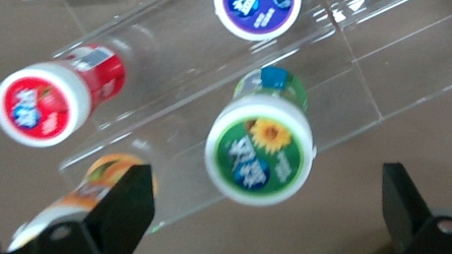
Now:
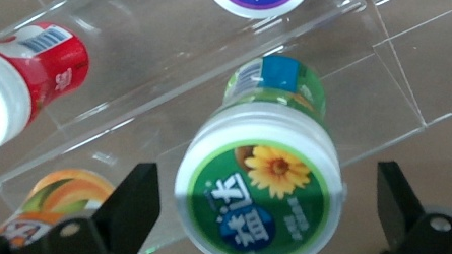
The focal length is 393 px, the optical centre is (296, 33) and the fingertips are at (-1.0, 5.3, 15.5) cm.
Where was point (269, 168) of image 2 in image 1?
[265, 134]
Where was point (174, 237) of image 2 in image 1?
[192, 208]
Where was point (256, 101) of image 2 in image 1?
[257, 94]
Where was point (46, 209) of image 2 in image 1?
[104, 179]
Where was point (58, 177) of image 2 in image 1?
[109, 159]
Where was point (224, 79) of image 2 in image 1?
[233, 85]
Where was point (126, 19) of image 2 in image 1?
[154, 41]
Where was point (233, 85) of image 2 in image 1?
[240, 87]
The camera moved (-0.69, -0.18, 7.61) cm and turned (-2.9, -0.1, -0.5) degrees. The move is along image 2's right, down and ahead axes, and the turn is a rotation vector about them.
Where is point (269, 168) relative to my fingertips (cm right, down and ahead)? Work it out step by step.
Same point in image 1: (265, 134)
Lens distortion: small
Corrected for the turn = (265, 134) rotated by (2.9, 0.1, 0.5) degrees = (265, 113)
Parallax in y = 113 - 168 = -55 px
Pixels from centre = 113 - 33 = 80 px
Depth = (focal length * move down - pixels from centre * move ahead) / parallax = (393 * (-0.18) - 80 * 7.61) / (-55) = (-70.74 - 608.8) / (-55) = -679.54 / (-55) = 12.4 cm
Right of the camera = (x - centre x) * depth / focal length = (269 - 296) * 12.4 / 393 = -0.9 cm
Down from the camera = (y - centre y) * depth / focal length = (168 - 33) * 12.4 / 393 = 4.3 cm
Offset = (right, down, depth) - fingertips = (-0.9, 4.3, 12.4) - (-1.0, 5.3, 15.5) = (0.1, -1.0, -3.1) cm
Between the fingers? maybe
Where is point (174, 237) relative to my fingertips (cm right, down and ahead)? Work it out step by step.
Same point in image 1: (192, 208)
Lens distortion: small
Corrected for the turn = (192, 208) rotated by (2.9, 0.1, 0.5) degrees = (193, 184)
Parallax in y = 184 - 237 = -53 px
Pixels from centre = 184 - 33 = 151 px
Depth = (focal length * move down - pixels from centre * move ahead) / parallax = (393 * (-0.18) - 151 * 7.61) / (-53) = (-70.74 - 1149.11) / (-53) = -1219.85 / (-53) = 23.0 cm
Right of the camera: about -7.2 cm
Down from the camera: about 12.1 cm
Offset = (right, down, depth) - fingertips = (-7.2, 12.1, 23.0) - (-1.0, 5.3, 15.5) = (-6.2, 6.8, 7.5) cm
Between the fingers? no
